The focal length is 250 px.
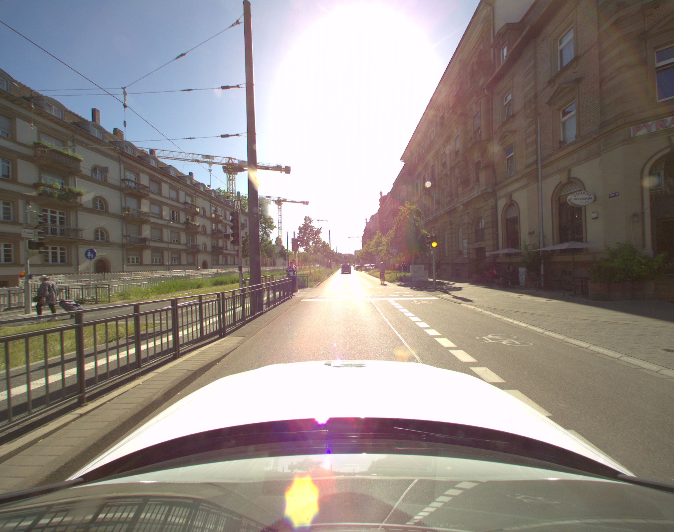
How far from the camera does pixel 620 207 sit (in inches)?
369

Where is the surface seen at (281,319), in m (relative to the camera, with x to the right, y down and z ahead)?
(-1.70, 1.54, 7.14)

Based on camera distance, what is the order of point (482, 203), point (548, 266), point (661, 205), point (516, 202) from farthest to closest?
point (482, 203)
point (516, 202)
point (548, 266)
point (661, 205)

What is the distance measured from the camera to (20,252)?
64.2 ft

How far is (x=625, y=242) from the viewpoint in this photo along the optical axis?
921cm

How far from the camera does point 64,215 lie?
23.0 meters

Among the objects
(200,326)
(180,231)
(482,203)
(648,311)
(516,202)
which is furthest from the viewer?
(180,231)

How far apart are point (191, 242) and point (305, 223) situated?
2738 centimetres

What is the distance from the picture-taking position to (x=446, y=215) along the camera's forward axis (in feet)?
80.8

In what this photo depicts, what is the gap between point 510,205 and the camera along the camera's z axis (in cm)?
1602

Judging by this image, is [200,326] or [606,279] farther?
[606,279]

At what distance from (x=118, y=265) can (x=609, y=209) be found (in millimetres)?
39597

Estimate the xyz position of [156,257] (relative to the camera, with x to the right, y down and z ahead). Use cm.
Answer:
(-2481, -93, 3382)

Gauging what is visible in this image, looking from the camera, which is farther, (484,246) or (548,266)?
(484,246)

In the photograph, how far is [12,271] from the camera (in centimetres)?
1909

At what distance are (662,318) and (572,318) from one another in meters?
1.87

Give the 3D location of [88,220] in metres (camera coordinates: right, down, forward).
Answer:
(-24.94, -4.32, 24.81)

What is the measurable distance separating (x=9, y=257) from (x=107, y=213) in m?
8.15

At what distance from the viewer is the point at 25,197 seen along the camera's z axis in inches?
784

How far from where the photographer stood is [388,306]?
9017mm

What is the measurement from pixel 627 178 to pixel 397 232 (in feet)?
52.5

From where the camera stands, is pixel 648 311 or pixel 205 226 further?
pixel 205 226

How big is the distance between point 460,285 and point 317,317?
458 inches
